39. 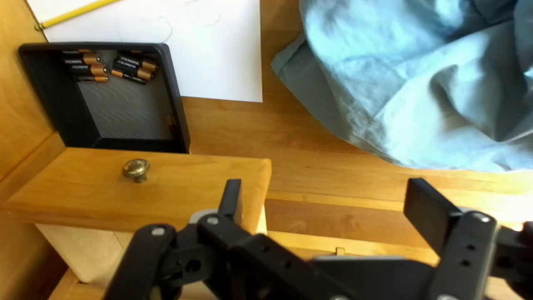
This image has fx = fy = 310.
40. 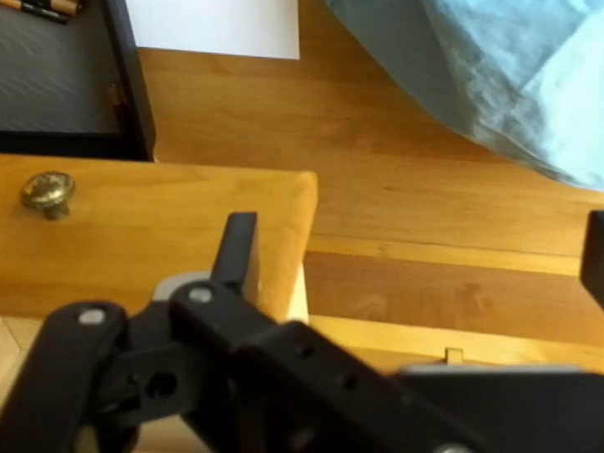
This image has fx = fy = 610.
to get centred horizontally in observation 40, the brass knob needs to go right.
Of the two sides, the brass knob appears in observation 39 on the left.
